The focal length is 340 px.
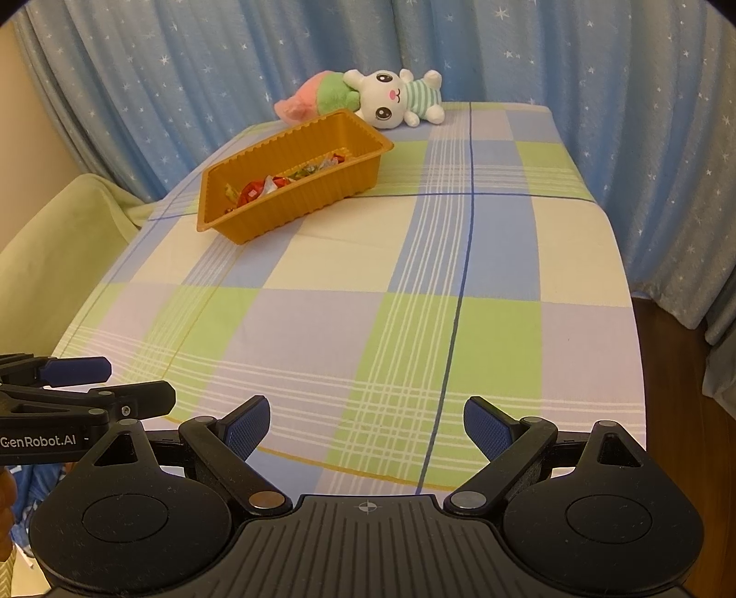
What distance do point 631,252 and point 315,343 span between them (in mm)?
992

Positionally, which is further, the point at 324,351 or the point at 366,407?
the point at 324,351

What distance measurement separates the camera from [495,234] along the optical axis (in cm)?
35.5

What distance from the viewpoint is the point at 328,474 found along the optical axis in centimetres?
23.7

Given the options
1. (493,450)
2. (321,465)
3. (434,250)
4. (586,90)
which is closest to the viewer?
(493,450)

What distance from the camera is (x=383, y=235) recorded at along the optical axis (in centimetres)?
39.4

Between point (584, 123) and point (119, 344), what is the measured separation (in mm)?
1090

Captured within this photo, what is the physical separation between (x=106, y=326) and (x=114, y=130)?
1.159 m

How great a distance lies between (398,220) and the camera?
40.6cm

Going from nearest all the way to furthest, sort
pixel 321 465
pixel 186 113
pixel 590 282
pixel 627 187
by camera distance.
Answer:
pixel 321 465
pixel 590 282
pixel 627 187
pixel 186 113

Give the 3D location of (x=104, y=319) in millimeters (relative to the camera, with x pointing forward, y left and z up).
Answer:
(438, 423, -2)

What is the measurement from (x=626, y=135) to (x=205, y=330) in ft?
3.339

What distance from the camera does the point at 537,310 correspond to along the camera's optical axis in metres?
0.283

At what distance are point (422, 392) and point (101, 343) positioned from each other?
0.463 m

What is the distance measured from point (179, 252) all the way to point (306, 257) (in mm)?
247

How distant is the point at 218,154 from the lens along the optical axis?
74.9 centimetres

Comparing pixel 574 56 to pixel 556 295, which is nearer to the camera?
pixel 556 295

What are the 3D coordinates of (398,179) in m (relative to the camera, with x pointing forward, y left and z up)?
(0.464, -0.044, 0.199)

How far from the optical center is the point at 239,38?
65.6cm

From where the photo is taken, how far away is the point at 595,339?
249 millimetres

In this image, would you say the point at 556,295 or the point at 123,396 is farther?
the point at 556,295

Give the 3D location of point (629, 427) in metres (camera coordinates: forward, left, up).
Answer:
(0.195, -0.198, -0.082)

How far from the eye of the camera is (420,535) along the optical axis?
0.159 ft
